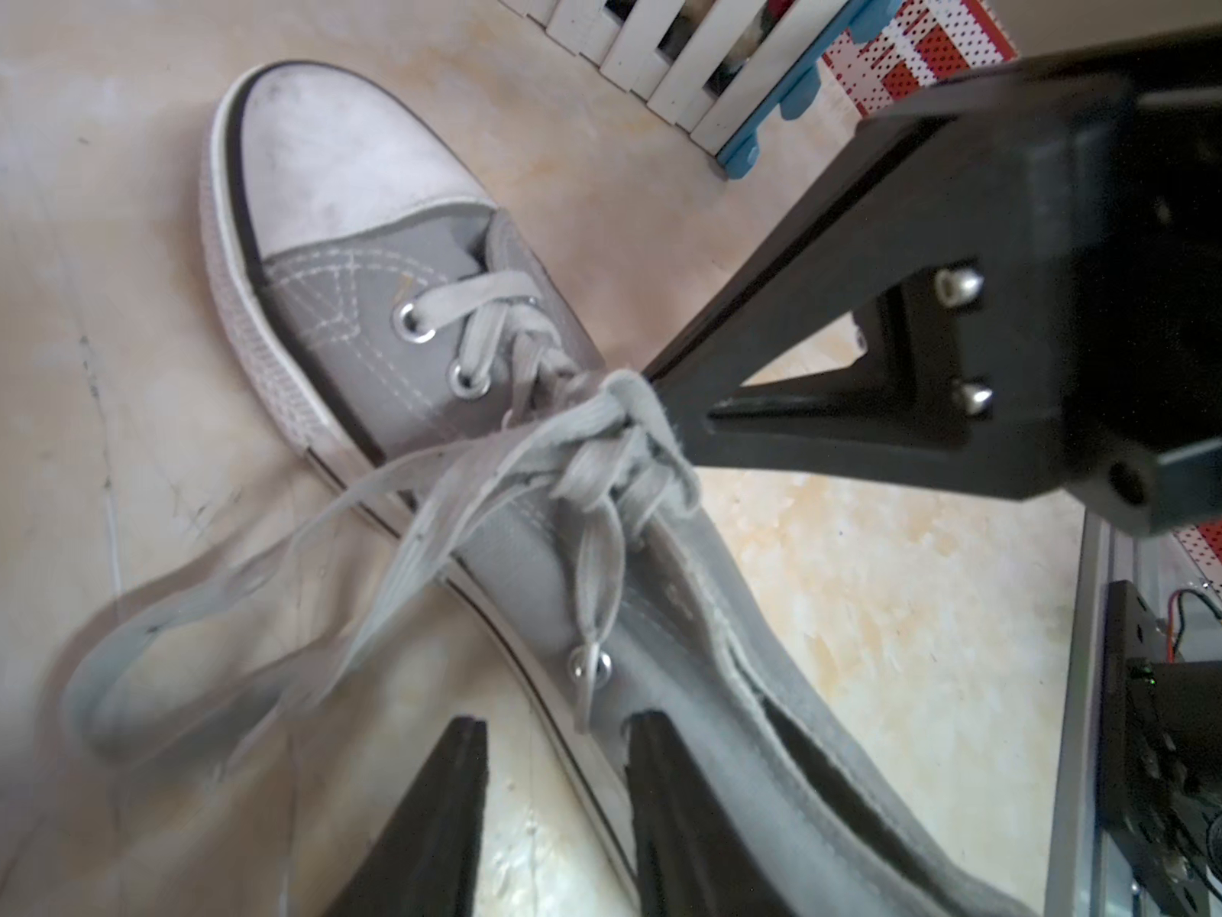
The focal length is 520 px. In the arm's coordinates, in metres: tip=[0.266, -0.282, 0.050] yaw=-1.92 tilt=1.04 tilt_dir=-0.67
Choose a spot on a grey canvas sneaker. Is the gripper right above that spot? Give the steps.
Grey canvas sneaker: at (421, 361)
Where the gripper would land: (476, 745)
Error right in the image ≈ -0.034 m
Error up in the image ≈ 0.069 m
Image right, in the arm's axes = (cos(yaw), sin(yaw)) = (cos(-1.92), sin(-1.92)) = (-0.342, -0.940)
Image up, in the arm's axes = (-sin(yaw), cos(yaw)) = (0.940, -0.342)
Move = error right * image right + error up * image up = -0.034 * (-0.342, -0.940) + 0.069 * (0.940, -0.342) = (0.076, 0.008) m
Goal = tip + move = (0.266, -0.282) + (0.076, 0.008) = (0.342, -0.274) m
Distance to move = sqrt(0.076^2 + 0.008^2) = 0.076 m
Lined up (within 0.02 m)? 0.076 >= 0.02, so no
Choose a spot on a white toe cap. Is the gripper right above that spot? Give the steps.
White toe cap: at (344, 163)
Where the gripper would land: (476, 745)
Error right in the image ≈ -0.058 m
Error up in the image ≈ 0.110 m
Image right, in the arm's axes = (cos(yaw), sin(yaw)) = (cos(-1.92), sin(-1.92)) = (-0.342, -0.940)
Image up, in the arm's axes = (-sin(yaw), cos(yaw)) = (0.940, -0.342)
Move = error right * image right + error up * image up = -0.058 * (-0.342, -0.940) + 0.110 * (0.940, -0.342) = (0.123, 0.017) m
Goal = tip + move = (0.266, -0.282) + (0.123, 0.017) = (0.389, -0.265) m
Distance to move = sqrt(0.123^2 + 0.017^2) = 0.124 m
Lined up (within 0.02 m)? 0.124 >= 0.02, so no
